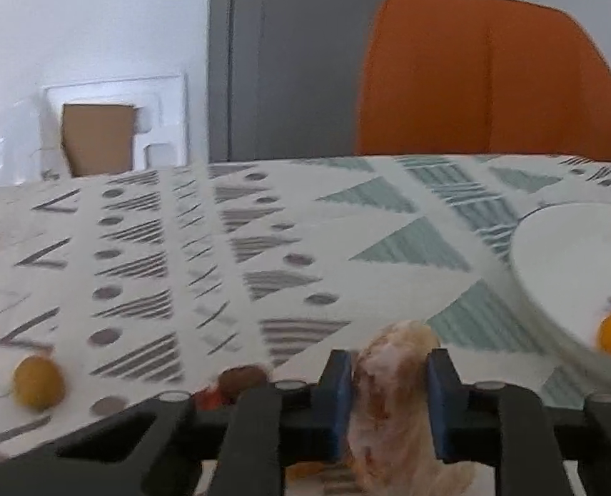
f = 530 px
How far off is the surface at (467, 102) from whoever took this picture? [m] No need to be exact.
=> 0.75 metres
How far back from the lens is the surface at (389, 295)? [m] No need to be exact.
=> 0.32 metres
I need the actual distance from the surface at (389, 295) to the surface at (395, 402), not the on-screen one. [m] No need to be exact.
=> 0.19 metres
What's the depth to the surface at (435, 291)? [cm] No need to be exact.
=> 32 centimetres
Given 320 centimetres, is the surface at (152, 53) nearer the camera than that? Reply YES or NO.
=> YES
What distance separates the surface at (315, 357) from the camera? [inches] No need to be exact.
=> 11 inches
